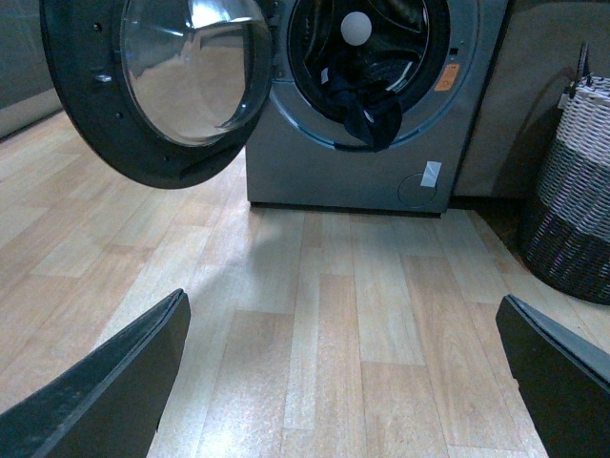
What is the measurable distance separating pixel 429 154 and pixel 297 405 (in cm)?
73.7

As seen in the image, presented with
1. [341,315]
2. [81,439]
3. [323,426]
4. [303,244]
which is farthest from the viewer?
[303,244]

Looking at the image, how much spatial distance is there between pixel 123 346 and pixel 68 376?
0.01 meters

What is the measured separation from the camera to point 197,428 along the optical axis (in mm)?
610

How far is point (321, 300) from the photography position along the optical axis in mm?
884

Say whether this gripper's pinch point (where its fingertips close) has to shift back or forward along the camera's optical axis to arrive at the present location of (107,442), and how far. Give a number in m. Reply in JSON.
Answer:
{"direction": "back", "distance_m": 0.034}

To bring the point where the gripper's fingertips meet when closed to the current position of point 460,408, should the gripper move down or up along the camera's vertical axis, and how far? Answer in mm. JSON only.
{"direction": "down", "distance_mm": 288}

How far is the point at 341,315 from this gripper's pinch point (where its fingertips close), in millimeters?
766

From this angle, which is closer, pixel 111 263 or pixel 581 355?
pixel 581 355

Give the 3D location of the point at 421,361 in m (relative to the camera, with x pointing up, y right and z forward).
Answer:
(-0.251, 0.232, 0.751)

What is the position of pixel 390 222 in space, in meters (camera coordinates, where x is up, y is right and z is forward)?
(0.036, 0.265, 1.175)

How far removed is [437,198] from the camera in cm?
114.0

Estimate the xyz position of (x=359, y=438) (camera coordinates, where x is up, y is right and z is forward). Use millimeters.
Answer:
(-329, 89, 611)

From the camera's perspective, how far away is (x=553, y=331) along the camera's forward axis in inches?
3.30

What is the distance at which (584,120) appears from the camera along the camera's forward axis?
0.82 metres

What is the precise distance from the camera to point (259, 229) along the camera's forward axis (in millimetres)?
1107

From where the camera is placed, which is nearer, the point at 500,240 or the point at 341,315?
the point at 341,315

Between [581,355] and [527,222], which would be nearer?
[581,355]

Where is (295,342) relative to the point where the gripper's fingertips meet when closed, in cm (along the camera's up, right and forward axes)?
(-20.1, -2.8, 67.6)

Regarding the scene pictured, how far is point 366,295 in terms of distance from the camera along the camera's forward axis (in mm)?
905

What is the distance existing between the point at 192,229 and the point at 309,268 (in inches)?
14.41

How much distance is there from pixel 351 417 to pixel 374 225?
2.076 feet

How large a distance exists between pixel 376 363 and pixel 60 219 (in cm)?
96.1

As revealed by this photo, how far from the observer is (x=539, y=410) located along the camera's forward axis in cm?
8.6

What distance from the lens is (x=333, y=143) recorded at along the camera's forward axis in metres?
1.04

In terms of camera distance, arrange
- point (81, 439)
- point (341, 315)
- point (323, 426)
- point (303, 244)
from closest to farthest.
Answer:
point (81, 439), point (323, 426), point (341, 315), point (303, 244)

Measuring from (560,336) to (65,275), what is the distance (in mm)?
1033
